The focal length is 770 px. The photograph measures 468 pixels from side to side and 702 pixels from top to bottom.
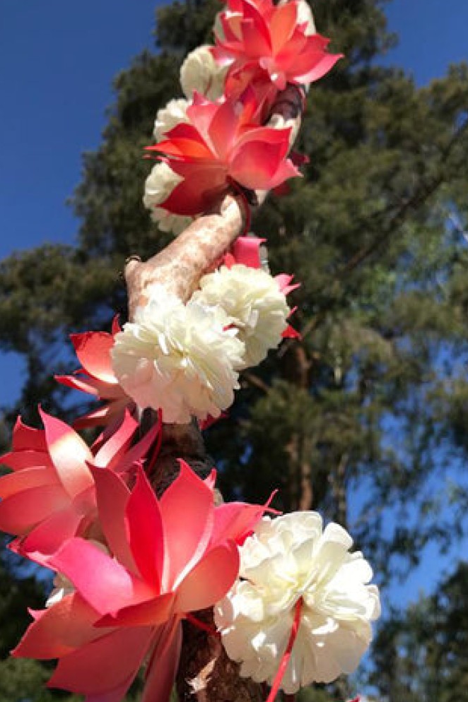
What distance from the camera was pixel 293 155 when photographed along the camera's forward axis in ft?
3.36

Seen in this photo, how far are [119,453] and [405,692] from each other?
10.3m

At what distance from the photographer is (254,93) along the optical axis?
0.91 m

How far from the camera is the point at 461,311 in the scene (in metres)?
7.93

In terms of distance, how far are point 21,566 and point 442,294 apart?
500 cm

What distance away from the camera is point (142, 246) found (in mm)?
5626

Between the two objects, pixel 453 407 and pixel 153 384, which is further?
pixel 453 407

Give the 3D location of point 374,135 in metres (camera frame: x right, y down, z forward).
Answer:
(1.23, -1.89, 6.80)

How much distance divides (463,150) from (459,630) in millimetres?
5464

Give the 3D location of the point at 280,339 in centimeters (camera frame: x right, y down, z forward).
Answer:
(5, -1, 81)

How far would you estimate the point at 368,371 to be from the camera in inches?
256

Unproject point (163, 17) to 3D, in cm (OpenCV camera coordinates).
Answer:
(-64, -304, 715)

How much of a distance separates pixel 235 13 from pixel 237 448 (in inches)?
202

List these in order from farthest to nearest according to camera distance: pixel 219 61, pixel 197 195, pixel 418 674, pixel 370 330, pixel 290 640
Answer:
pixel 418 674, pixel 370 330, pixel 219 61, pixel 197 195, pixel 290 640

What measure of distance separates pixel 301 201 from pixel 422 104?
1.70 metres

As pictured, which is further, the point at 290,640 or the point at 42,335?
the point at 42,335

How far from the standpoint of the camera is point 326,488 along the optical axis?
6.02 metres

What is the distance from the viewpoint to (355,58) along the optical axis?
7288 mm

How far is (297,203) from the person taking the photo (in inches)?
228

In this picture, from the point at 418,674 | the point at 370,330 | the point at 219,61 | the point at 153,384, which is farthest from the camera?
the point at 418,674

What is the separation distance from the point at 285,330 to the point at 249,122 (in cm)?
24

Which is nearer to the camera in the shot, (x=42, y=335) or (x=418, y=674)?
(x=42, y=335)

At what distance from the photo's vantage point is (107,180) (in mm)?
6764
